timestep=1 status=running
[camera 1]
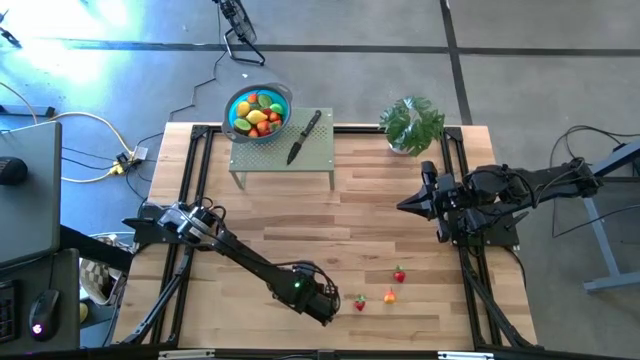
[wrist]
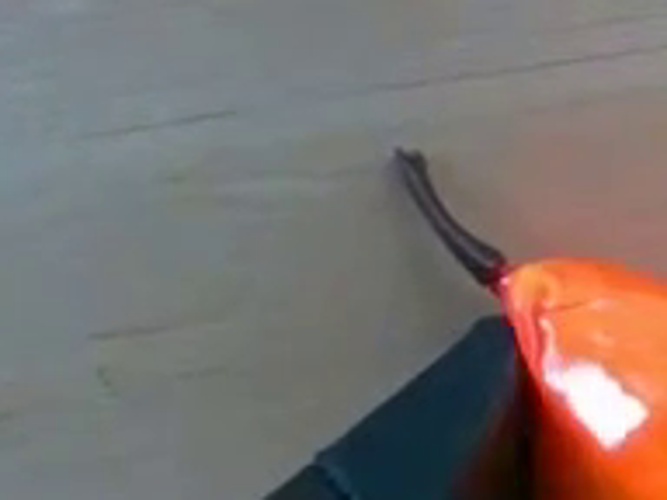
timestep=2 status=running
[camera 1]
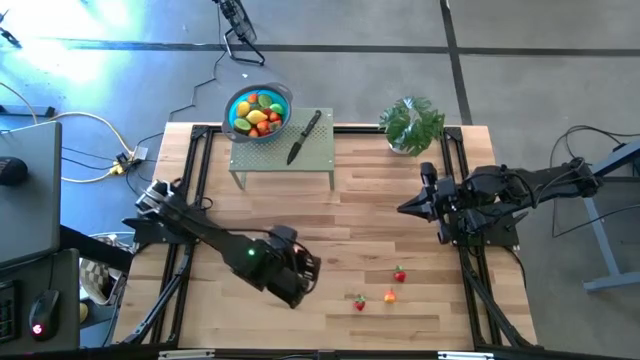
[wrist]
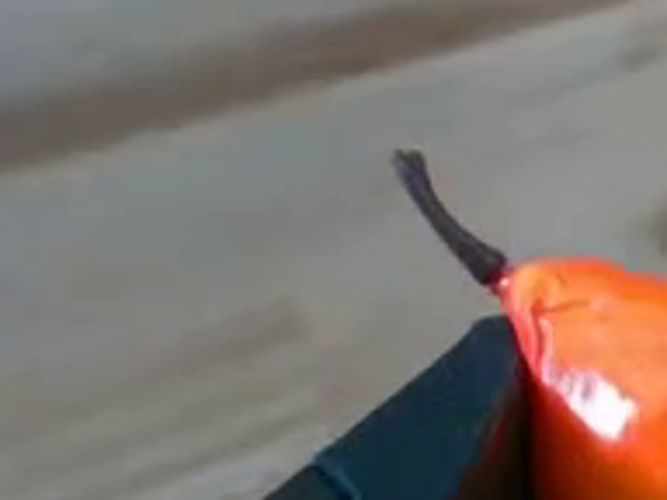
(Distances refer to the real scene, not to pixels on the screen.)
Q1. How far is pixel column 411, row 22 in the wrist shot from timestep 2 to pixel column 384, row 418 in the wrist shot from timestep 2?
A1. 22.2 centimeters

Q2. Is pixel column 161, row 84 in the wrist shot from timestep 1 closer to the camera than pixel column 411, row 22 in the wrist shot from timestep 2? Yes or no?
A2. Yes

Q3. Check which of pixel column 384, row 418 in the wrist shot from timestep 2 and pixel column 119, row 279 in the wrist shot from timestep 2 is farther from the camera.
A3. Pixel column 119, row 279 in the wrist shot from timestep 2

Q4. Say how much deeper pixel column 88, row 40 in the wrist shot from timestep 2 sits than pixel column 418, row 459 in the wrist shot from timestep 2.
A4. 21.1 centimeters

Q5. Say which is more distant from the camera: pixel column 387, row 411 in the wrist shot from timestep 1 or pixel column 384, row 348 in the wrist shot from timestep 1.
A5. Pixel column 384, row 348 in the wrist shot from timestep 1

